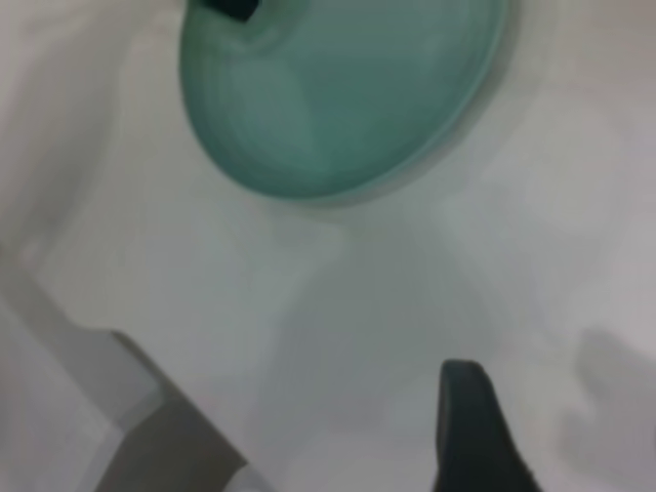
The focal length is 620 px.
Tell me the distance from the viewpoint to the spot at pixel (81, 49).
About 0.477m
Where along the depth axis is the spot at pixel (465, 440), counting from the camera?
About 0.095m
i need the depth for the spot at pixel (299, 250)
About 0.362m
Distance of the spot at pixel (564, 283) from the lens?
About 0.289m
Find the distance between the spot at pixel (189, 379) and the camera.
About 0.390m
